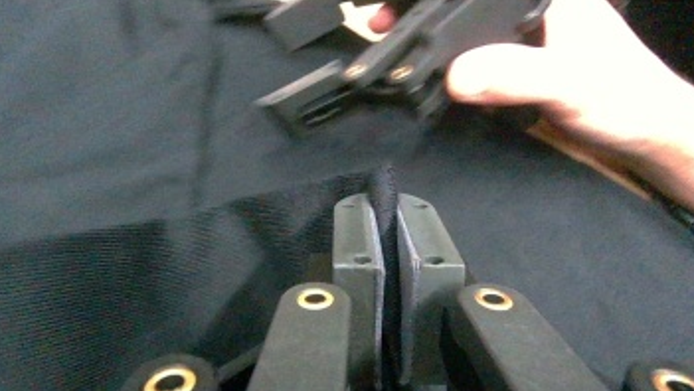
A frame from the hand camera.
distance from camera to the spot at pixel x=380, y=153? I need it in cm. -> ~21.7 cm
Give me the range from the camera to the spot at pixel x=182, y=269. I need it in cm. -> ~15.2 cm
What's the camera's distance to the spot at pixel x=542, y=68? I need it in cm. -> ~16.9 cm
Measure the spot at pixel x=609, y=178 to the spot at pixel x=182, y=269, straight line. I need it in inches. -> ~9.0 in
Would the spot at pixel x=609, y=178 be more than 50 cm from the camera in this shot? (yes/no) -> no
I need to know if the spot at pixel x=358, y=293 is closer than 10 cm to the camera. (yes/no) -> yes
